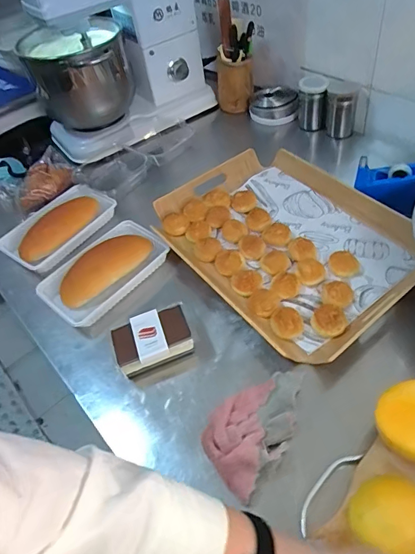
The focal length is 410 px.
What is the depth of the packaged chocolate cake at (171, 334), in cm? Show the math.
Opposite edges: (115, 355), (189, 327)
Actual span ≈ 11.4 cm
Span in the image = √((189 − 115)² + (355 − 327)²) = 79 px
Depth = focal length × actual span / span in the image = 410 × 11.4 / 79 = 59.2 cm
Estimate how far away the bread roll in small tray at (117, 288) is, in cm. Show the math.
Opposite edges: (56, 313), (152, 231)
Actual span ≈ 21.4 cm
Span in the image = √((152 − 56)² + (313 − 231)²) = 126 px
Depth = focal length × actual span / span in the image = 410 × 21.4 / 126 = 69.6 cm
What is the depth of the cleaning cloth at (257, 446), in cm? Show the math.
Opposite edges: (299, 374), (224, 482)
Actual span ≈ 16.3 cm
Span in the image = √((299 − 224)² + (482 − 374)²) = 131 px
Depth = focal length × actual span / span in the image = 410 × 16.3 / 131 = 51.0 cm
